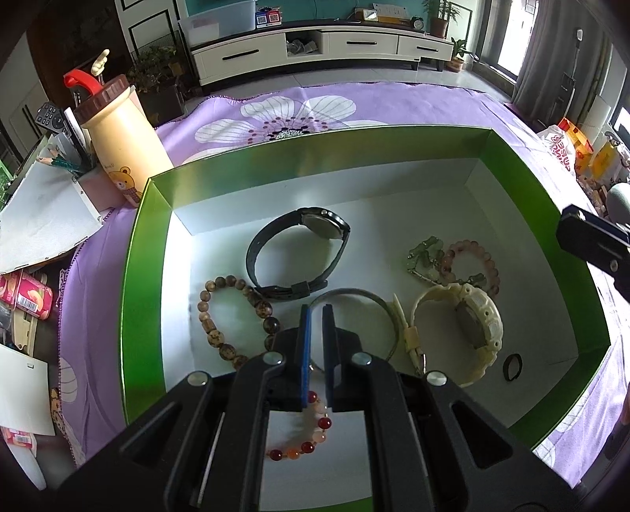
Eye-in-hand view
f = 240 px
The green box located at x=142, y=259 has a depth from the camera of 4 in.
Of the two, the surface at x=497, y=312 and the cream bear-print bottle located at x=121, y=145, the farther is the cream bear-print bottle located at x=121, y=145.
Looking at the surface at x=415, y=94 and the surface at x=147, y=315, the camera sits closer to the surface at x=147, y=315.
